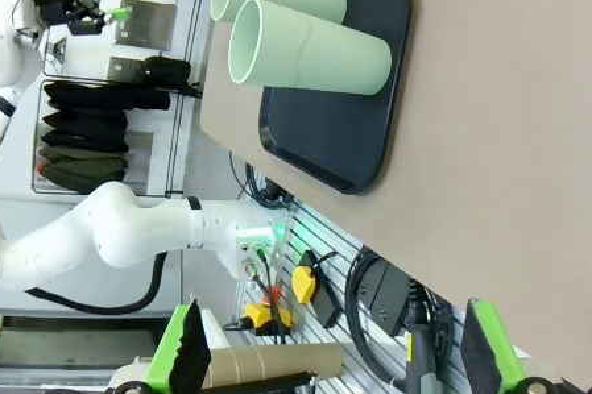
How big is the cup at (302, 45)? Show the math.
Actual size: about 17.3 cm
Endpoints: (231, 39), (391, 53)
Size in the image = sqrt((391 - 231)^2 + (53 - 39)^2) = 161 px
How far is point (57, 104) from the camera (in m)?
3.472
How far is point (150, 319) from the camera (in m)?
5.117
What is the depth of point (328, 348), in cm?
82.2
